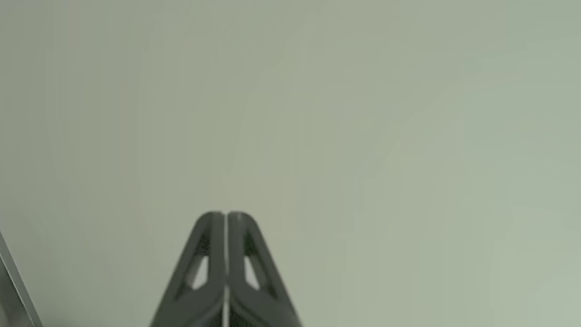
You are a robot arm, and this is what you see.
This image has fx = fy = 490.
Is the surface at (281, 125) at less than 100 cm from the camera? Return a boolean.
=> True
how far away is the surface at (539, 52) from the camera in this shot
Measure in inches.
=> In this image, the depth of the surface at (539, 52) is roughly 22.7 in.
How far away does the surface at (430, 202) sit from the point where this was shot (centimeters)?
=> The estimated depth of the surface at (430, 202) from the camera is 68.9 cm.
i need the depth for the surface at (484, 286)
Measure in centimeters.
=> The z-distance from the camera to the surface at (484, 286) is 78.4 cm.
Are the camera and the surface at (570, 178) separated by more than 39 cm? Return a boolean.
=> True
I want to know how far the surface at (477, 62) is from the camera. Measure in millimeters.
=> From where the picture was taken, the surface at (477, 62) is about 582 mm away.
